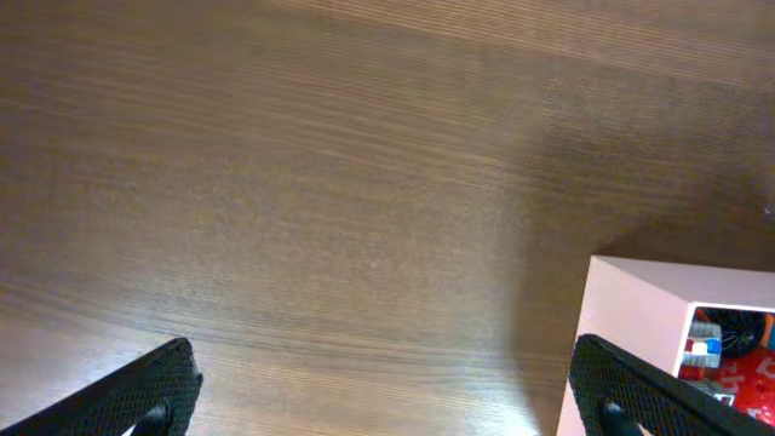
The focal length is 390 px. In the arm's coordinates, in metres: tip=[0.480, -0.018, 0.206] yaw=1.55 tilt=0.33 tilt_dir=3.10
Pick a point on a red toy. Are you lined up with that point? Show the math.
Red toy: at (746, 374)
Where the gripper would land: (386, 227)
Gap right in the image ≈ 0.257 m
Gap up in the image ≈ -0.095 m
Image right, in the arm's axes = (cos(yaw), sin(yaw)) = (cos(1.55), sin(1.55)) = (0.021, 1.000)
Image up, in the arm's axes = (-sin(yaw), cos(yaw)) = (-1.000, 0.021)
Move = gap right × image right + gap up × image up = 0.257 × (0.021, 1.000) + (-0.095) × (-1.000, 0.021) = (0.100, 0.255) m
New position = tip + move = (0.480, -0.018) + (0.100, 0.255) = (0.580, 0.237) m
Distance to move = √(0.100² + 0.255²) = 0.274 m
Lined up (within 0.02 m)? 0.274 ≥ 0.02, so no
